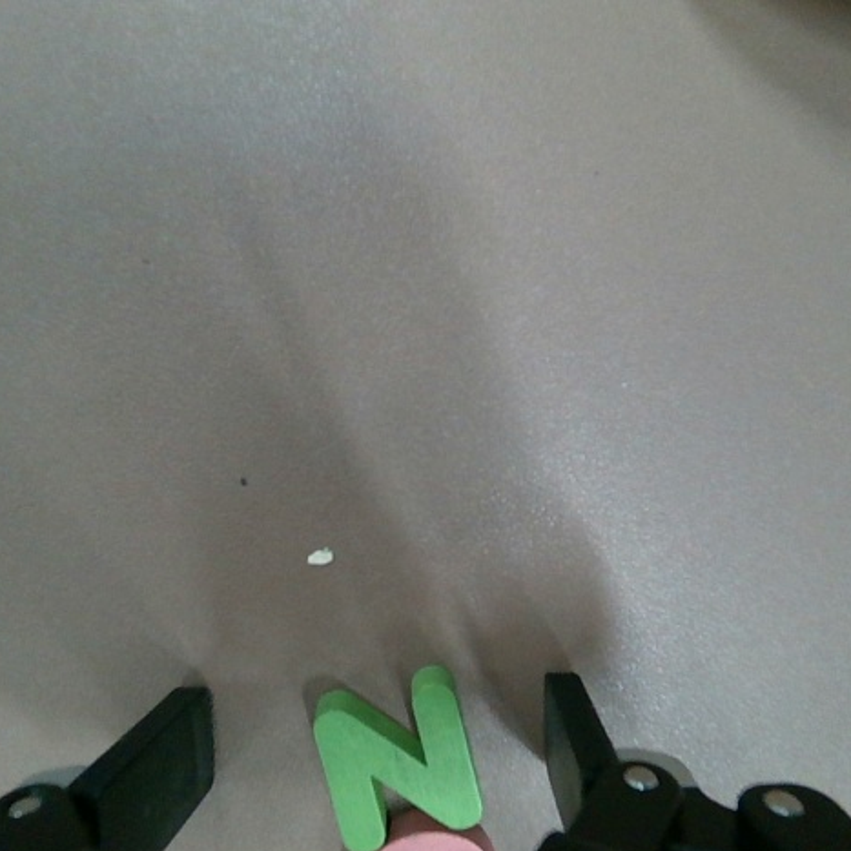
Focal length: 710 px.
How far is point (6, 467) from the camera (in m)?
0.135
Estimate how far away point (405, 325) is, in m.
0.137
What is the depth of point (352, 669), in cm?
14.3
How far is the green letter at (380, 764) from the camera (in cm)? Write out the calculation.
Real span ~ 2.8 cm
Edge pixels: (327, 778), (466, 743)
Span in the image = sqrt((466 - 327)**2 + (778 - 743)**2) = 143 px
Depth = focal length * real span / span in the image = 710 * 2.8 / 143 = 13.9 cm
